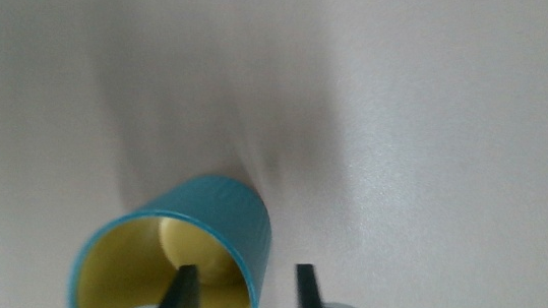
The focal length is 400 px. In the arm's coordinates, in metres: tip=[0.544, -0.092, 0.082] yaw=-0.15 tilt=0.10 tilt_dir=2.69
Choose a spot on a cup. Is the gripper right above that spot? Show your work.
Cup: at (125, 270)
Where the gripper would land: (246, 282)
Error right in the picture: about -0.068 m
Error up in the picture: about -0.009 m, after correcting for the viewing angle (in raw pixels, the point is above the landing spot)
Picture right, in the arm's axes = (cos(yaw), sin(yaw)) = (cos(-0.15), sin(-0.15)) = (0.989, -0.149)
Picture up, in the arm's axes = (-sin(yaw), cos(yaw)) = (0.149, 0.989)
Move = error right * picture right + error up * picture up = -0.068 * (0.989, -0.149) + (-0.009) * (0.149, 0.989) = (-0.069, 0.001) m
Goal = tip + move = (0.544, -0.092) + (-0.069, 0.001) = (0.475, -0.091) m
Length of the move = sqrt((-0.069)^2 + 0.001^2) = 0.069 m
Lined up (within 0.02 m)? 0.069 >= 0.02, so no
